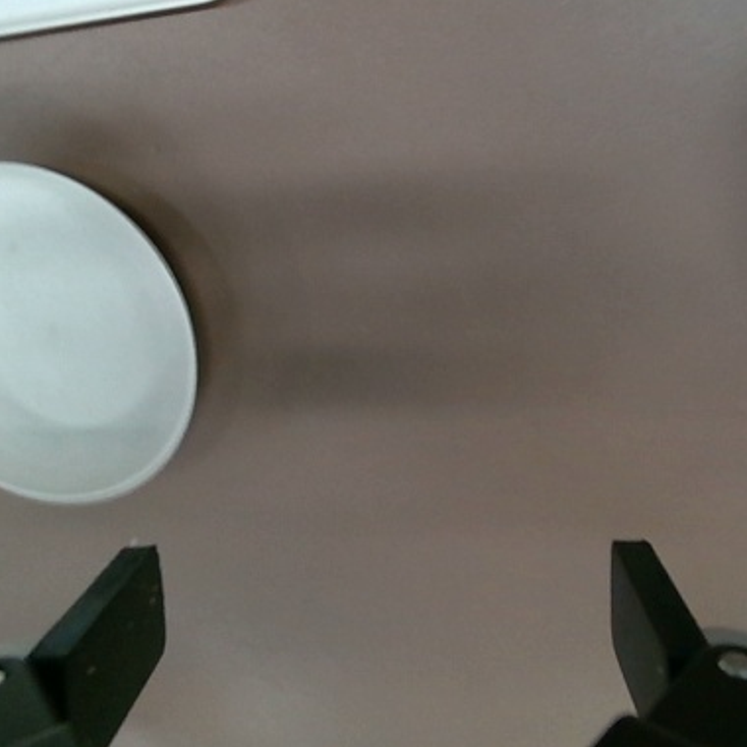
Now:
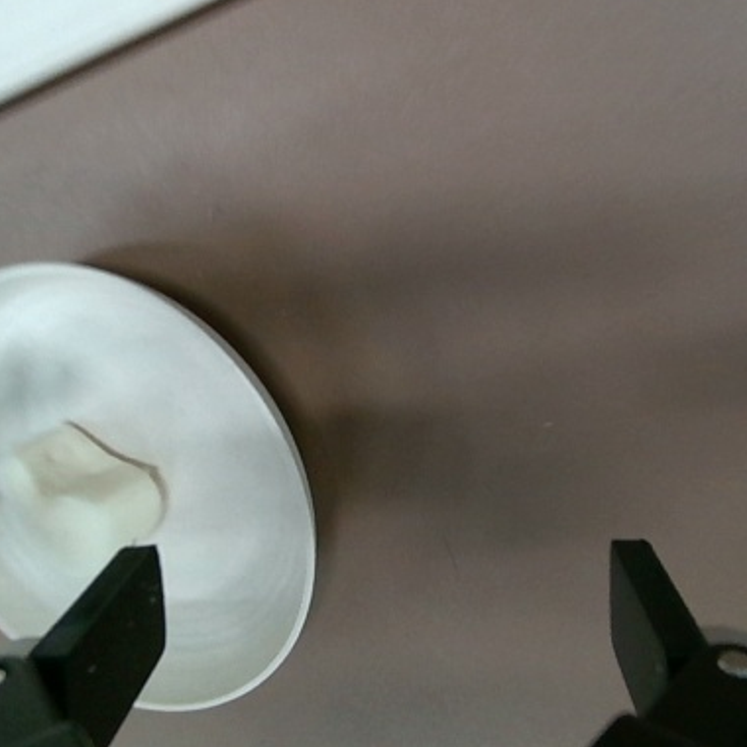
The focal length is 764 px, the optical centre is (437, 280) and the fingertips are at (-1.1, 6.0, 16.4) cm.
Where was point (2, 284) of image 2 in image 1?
out of view
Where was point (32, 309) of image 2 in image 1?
out of view
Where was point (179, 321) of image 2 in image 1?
[119, 223]
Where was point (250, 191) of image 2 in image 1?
[186, 139]
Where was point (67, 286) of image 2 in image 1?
[31, 182]
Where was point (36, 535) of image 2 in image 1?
out of view
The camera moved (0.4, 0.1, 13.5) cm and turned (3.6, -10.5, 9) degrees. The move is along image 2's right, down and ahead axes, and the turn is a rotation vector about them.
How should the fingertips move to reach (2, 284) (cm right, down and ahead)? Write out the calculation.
Same point in image 1: out of view, so can't triangulate
Depth ≈ 30.1 cm
Right of the camera ≈ -17.3 cm
Down from the camera ≈ 0.1 cm
Offset = (right, down, depth) − fingertips = (-17.3, 0.1, 30.1) − (-1.1, 6.0, 16.4) = (-16.2, -5.9, 13.7) cm
Would the fingertips close on that exact spot? no
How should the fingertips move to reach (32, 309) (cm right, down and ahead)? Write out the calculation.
Same point in image 1: out of view, so can't triangulate
Depth ≈ 31.2 cm
Right of the camera ≈ -16.7 cm
Down from the camera ≈ 1.2 cm
Offset = (right, down, depth) − fingertips = (-16.7, 1.2, 31.2) − (-1.1, 6.0, 16.4) = (-15.6, -4.8, 14.8) cm
Would the fingertips close on that exact spot? no
